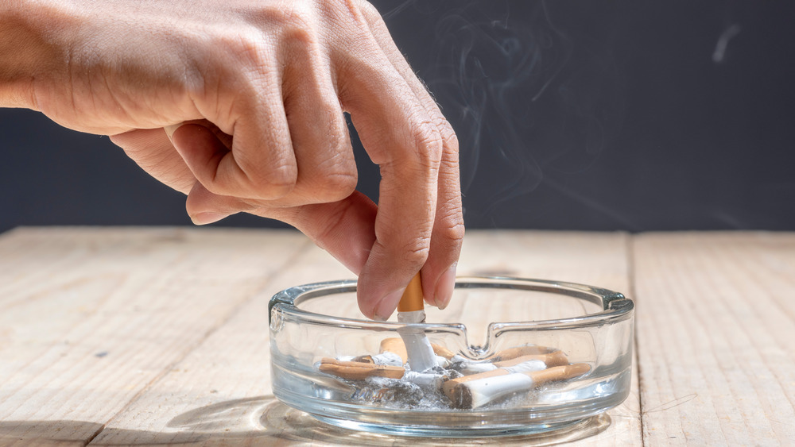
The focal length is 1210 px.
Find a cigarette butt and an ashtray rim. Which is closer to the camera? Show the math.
Cigarette butt: at (504, 383), depth ~ 33.6 cm
Ashtray rim: at (567, 288), depth ~ 40.2 cm
Depths: 33.6 < 40.2
Closer to the camera: cigarette butt
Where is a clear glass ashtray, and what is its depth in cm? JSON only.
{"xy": [473, 350], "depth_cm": 36.4}
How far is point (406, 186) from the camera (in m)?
0.335
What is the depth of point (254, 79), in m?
0.315
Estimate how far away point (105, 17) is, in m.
0.327
